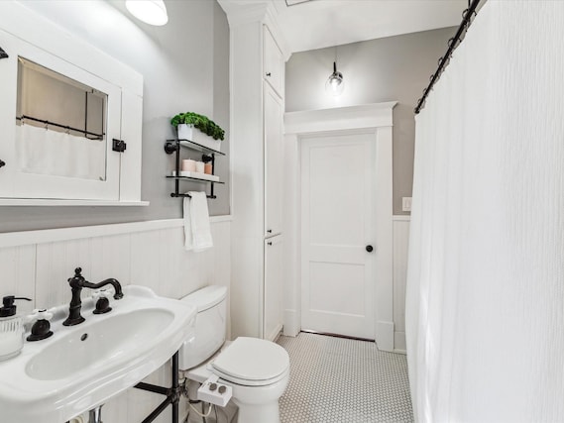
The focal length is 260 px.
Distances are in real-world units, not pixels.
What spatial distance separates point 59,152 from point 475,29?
145cm

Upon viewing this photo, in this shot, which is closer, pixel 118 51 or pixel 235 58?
pixel 118 51

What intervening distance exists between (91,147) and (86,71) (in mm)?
282

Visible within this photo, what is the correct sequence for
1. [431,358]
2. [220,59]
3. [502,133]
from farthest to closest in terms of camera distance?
1. [220,59]
2. [431,358]
3. [502,133]

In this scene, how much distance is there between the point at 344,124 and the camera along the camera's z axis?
7.81 feet

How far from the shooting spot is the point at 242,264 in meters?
2.08

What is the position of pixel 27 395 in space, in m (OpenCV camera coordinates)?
(-0.53, 0.38, 0.57)

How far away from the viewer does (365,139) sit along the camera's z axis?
246cm

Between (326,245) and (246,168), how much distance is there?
111 cm

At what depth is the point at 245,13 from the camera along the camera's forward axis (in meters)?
1.99

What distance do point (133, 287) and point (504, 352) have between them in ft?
4.35

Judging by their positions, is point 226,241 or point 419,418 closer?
point 419,418

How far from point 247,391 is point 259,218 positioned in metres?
1.13

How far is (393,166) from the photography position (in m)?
2.28

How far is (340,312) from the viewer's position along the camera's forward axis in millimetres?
2548

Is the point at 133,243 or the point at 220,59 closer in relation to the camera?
the point at 133,243

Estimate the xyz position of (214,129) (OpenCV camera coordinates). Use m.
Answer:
(-0.41, -0.51, 1.63)

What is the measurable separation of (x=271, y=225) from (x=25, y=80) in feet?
5.34

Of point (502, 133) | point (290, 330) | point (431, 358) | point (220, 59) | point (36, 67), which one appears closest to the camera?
point (502, 133)

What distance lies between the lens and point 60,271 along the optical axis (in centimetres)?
97

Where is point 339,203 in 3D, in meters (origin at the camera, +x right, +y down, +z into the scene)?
(0.57, -0.08, 2.54)

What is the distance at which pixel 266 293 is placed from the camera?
212 cm

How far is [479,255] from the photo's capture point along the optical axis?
72cm
